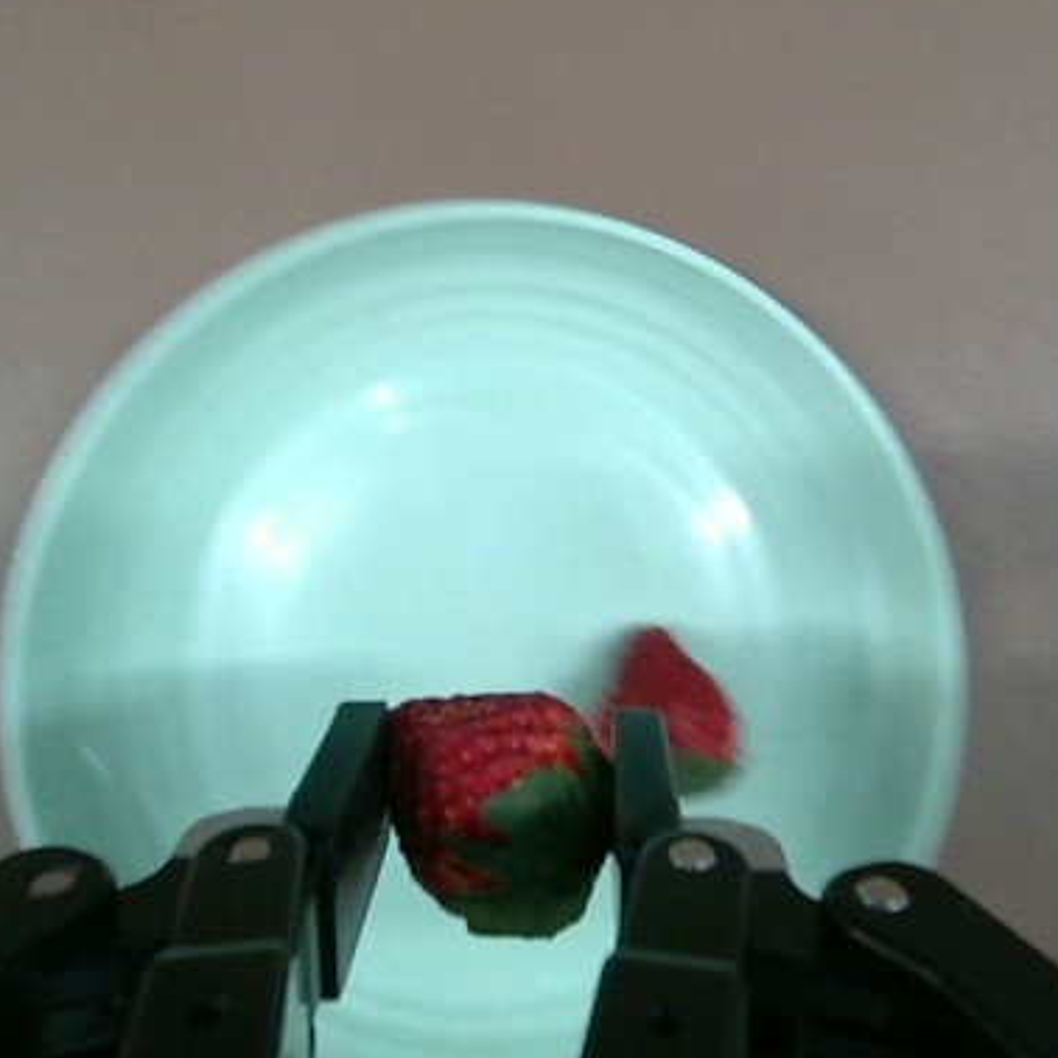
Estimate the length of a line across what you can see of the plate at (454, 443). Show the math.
Physical size ≈ 19.2 cm
Opposite edges: (20, 536), (943, 551)
Size in pixels = sqrt((943 - 20)^2 + (551 - 536)^2) = 923 px
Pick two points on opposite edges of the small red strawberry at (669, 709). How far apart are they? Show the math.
Physical size ≈ 2.9 cm
Opposite edges: (614, 680), (740, 747)
Size in pixels = sqrt((740 - 614)^2 + (747 - 680)^2) = 143 px
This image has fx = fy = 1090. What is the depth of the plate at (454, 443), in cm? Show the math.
Depth = focal length * physical size / size in pixels = 1090 * 19.2 / 923 = 22.7 cm
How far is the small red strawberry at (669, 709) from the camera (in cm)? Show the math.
Depth = focal length * physical size / size in pixels = 1090 * 2.9 / 143 = 22.1 cm
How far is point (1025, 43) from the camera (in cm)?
27.4
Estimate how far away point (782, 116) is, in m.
0.268
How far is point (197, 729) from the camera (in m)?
0.237
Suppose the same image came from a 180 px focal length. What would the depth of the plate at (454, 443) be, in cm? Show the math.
Depth = focal length * physical size / size in pixels = 180 * 19.2 / 923 = 3.7 cm
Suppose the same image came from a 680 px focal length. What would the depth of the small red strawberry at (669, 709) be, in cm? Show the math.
Depth = focal length * physical size / size in pixels = 680 * 2.9 / 143 = 13.8 cm
